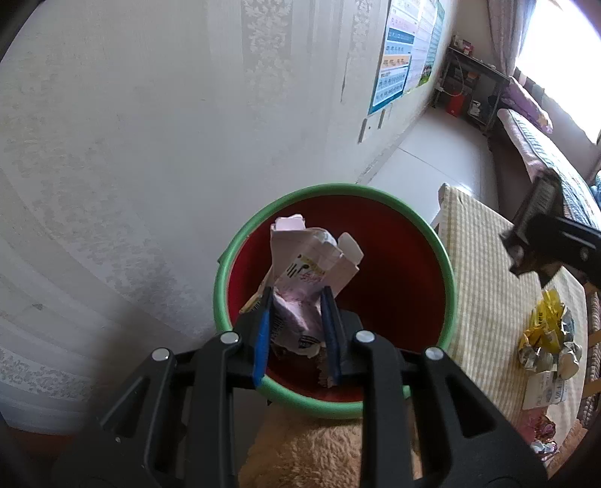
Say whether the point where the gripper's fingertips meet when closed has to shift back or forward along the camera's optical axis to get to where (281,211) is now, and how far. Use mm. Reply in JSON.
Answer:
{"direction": "forward", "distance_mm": 133}

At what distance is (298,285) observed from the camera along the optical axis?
0.341 feet

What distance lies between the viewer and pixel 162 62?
5.09 inches

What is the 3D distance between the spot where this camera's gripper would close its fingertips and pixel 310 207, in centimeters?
16.3

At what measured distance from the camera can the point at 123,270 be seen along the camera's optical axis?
21.2 cm

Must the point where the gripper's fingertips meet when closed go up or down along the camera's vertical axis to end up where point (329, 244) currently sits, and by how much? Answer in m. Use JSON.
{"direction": "up", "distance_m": 0.031}

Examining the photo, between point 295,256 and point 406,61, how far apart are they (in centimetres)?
91.3

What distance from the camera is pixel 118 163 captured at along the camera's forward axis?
152 millimetres

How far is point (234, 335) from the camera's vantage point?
79 millimetres

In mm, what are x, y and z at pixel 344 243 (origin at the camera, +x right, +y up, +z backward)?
(23, -4, -115)

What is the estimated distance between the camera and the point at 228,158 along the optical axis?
273 mm

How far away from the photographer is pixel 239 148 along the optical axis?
27.9 cm

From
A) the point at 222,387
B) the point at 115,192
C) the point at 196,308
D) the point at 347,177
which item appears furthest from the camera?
the point at 347,177

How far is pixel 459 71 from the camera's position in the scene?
57.43 inches

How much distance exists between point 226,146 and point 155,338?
33.4 cm

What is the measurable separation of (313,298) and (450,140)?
1.886 metres

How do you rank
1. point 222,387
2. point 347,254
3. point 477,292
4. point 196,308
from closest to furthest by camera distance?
1. point 222,387
2. point 347,254
3. point 477,292
4. point 196,308

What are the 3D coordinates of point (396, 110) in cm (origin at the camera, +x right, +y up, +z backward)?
(41.0, 53.3, -81.5)

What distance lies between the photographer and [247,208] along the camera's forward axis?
0.368m

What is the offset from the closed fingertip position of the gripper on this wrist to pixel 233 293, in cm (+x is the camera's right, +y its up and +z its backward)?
(-6.5, -2.3, -9.0)

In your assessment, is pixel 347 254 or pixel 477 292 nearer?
pixel 347 254

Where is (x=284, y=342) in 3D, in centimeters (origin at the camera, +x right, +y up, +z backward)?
(-0.7, -5.4, -10.8)

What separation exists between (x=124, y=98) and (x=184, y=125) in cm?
7.6

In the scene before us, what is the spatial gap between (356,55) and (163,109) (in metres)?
0.400

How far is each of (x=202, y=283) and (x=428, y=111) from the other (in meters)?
2.249

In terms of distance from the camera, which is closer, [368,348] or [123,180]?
[368,348]

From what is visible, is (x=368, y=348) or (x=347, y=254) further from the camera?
(x=347, y=254)
